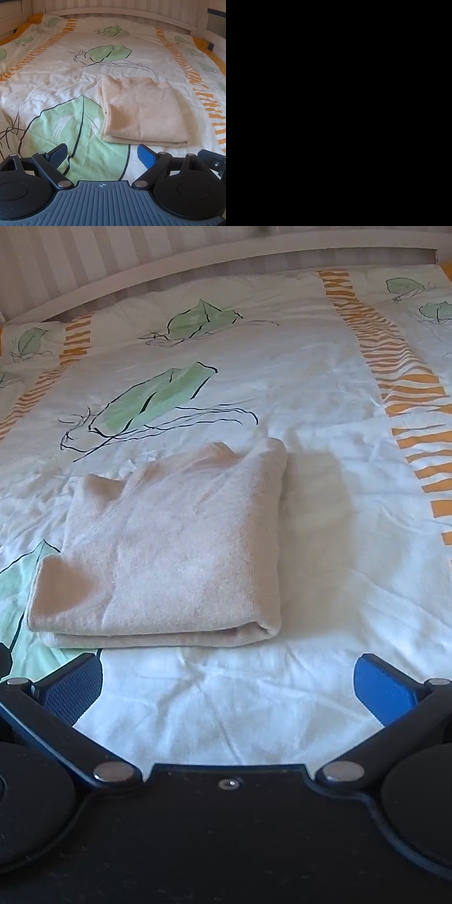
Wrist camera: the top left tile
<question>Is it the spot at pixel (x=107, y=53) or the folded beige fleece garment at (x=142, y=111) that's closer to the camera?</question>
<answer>The folded beige fleece garment at (x=142, y=111).</answer>
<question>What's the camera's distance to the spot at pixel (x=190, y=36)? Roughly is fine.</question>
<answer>972 mm.</answer>
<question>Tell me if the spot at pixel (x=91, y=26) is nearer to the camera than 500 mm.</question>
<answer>No.</answer>
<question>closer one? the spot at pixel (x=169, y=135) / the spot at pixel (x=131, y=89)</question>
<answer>The spot at pixel (x=169, y=135).</answer>
